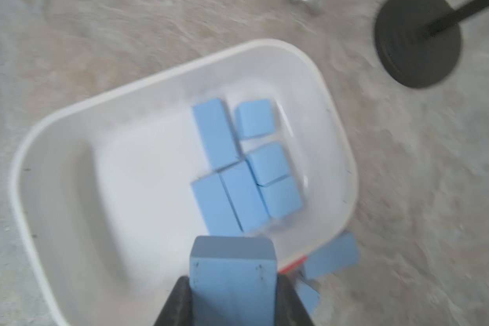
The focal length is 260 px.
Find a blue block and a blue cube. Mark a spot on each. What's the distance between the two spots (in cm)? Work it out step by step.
Blue block: at (219, 143), depth ≈ 24.8 cm
Blue cube: at (253, 115), depth ≈ 24.9 cm
Gap across the image ≈ 4.0 cm
Depth gap = 24.9 − 24.8 = 0.1 cm
Straight-line distance = √(gap across the image² + depth gap²) = √(4.0² + 0.1²) = 4.0 cm
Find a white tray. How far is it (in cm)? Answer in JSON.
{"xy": [106, 164], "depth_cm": 25.2}
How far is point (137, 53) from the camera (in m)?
0.270
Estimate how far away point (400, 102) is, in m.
0.326
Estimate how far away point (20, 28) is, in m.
0.252
